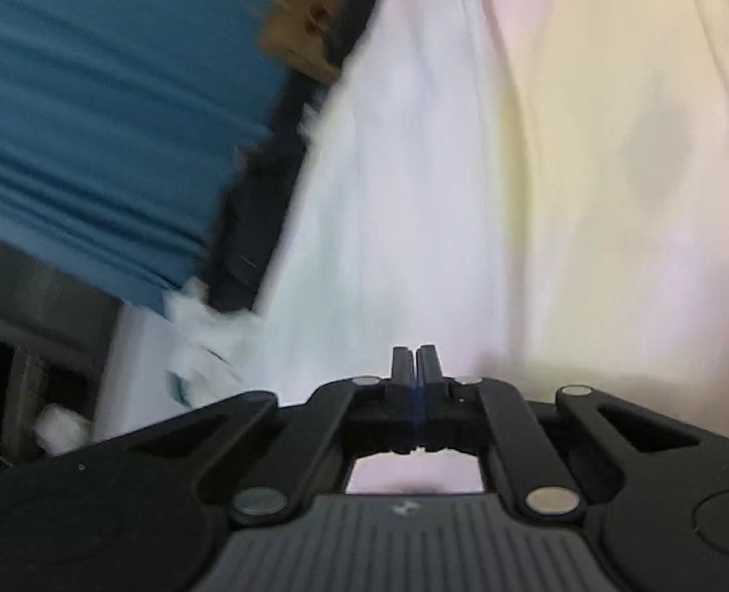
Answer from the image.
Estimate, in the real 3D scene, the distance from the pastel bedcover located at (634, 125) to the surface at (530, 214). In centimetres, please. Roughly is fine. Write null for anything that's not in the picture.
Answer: 5 cm
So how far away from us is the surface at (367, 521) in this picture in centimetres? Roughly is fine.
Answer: 6 cm
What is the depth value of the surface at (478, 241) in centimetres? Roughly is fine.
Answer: 19 cm
